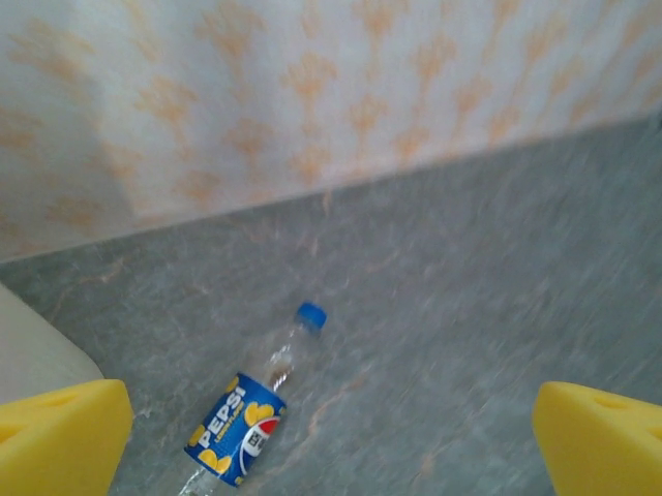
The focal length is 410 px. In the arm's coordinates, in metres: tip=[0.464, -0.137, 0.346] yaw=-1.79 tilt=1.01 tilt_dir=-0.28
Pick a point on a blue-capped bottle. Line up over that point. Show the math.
Blue-capped bottle: pixel (221, 450)
Spot straight below the gripper: (304, 476)
Offset right in the picture ~ -0.068 m
Offset up in the picture ~ 0.017 m
Picture right, in the arm's axes = (cos(yaw), sin(yaw)) = (cos(-1.79), sin(-1.79)) = (-0.217, -0.976)
Picture up, in the arm's axes = (-sin(yaw), cos(yaw)) = (0.976, -0.217)
Move = offset right * picture right + offset up * picture up = -0.068 * (-0.217, -0.976) + 0.017 * (0.976, -0.217) = (0.031, 0.063) m
Target = tip + move = (0.464, -0.137) + (0.031, 0.063) = (0.495, -0.074) m
Length of the move = sqrt(0.031**2 + 0.063**2) = 0.070 m
Lined up to begin with (within 0.02 m)? 0.070 >= 0.02, so no
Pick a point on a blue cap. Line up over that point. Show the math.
Blue cap: pixel (311, 314)
Spot straight below the gripper: (304, 476)
Offset right in the picture ~ 0.003 m
Offset up in the picture ~ 0.141 m
Picture right, in the arm's axes = (cos(yaw), sin(yaw)) = (cos(-1.79), sin(-1.79)) = (-0.217, -0.976)
Picture up, in the arm's axes = (-sin(yaw), cos(yaw)) = (0.976, -0.217)
Move = offset right * picture right + offset up * picture up = 0.003 * (-0.217, -0.976) + 0.141 * (0.976, -0.217) = (0.137, -0.034) m
Target = tip + move = (0.464, -0.137) + (0.137, -0.034) = (0.601, -0.171) m
Length of the move = sqrt(0.137**2 + (-0.034)**2) = 0.141 m
Lined up to begin with (within 0.02 m)? 0.141 >= 0.02, so no
